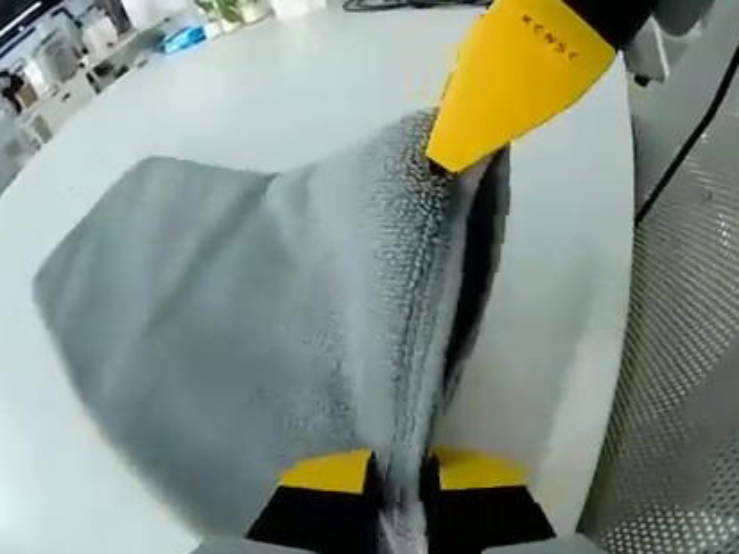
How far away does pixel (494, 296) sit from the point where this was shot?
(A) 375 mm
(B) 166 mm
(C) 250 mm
(B) 166 mm
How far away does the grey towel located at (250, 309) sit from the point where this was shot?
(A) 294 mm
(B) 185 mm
(B) 185 mm
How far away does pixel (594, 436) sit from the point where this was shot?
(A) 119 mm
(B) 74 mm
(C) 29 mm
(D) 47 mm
(A) 119 mm
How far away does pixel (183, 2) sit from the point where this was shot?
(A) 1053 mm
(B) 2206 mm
(B) 2206 mm
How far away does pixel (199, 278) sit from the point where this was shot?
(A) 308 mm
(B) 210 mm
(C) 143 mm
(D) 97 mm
(B) 210 mm
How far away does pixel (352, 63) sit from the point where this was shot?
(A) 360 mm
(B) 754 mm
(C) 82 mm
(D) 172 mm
(A) 360 mm
